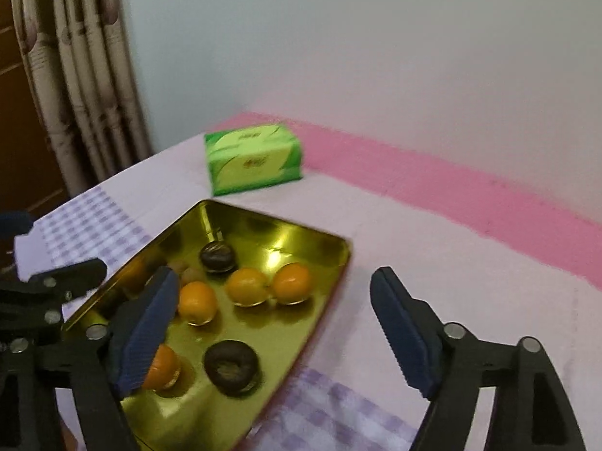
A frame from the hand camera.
What's the actual width across the green tissue pack? Report lengths in meters.
0.13
How far is the green tissue pack at (247, 158) away from the gold metal tray at (185, 429)? Report lengths in meters.
0.33
